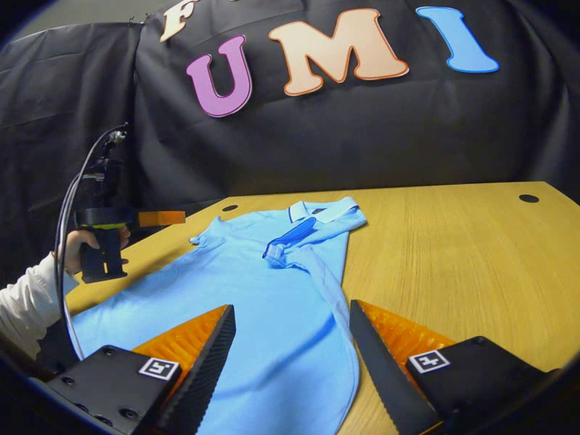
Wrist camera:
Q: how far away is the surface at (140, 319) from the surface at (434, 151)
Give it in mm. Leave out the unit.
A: 748
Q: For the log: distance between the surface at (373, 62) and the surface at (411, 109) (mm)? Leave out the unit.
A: 182
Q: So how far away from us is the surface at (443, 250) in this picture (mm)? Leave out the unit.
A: 277
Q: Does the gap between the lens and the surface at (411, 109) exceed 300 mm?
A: yes
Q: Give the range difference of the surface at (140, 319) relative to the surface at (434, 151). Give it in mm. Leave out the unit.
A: -262
